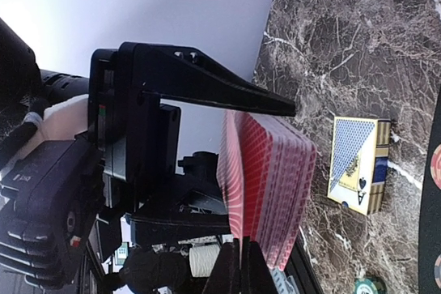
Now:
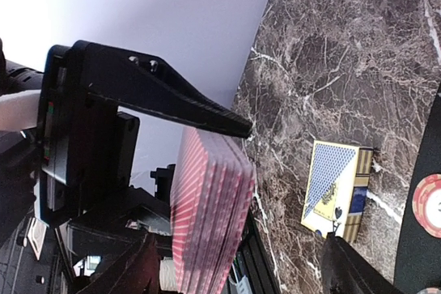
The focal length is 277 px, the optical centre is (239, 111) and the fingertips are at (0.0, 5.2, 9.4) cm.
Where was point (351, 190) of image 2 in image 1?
[373, 161]
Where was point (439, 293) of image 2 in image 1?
out of view
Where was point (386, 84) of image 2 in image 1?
[398, 59]
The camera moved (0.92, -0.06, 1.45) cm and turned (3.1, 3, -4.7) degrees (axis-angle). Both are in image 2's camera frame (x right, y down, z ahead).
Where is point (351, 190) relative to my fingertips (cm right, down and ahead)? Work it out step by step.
Same point in image 1: (373, 161)
Lens distortion: too large to triangulate
Estimated depth: about 21.6 cm
Right of the camera: about 9.5 cm
Down from the camera: about 6.7 cm
From the fingertips = (right, down, depth) - fingertips = (9.5, 6.7, 21.6) - (0.0, 5.2, 9.4) = (9.5, 1.5, 12.2) cm
Would closing now pinch that exact spot? no
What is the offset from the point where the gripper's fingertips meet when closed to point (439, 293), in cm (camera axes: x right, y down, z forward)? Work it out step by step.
Same point in image 1: out of view, so can't triangulate
Estimated depth: about 12.1 cm
Right of the camera: about 13.1 cm
Down from the camera: about 11.9 cm
From the fingertips = (right, down, depth) - fingertips = (13.1, 11.9, 12.1) - (0.0, 5.2, 9.4) = (13.1, 6.7, 2.7) cm
Would closing now pinch that exact spot? no
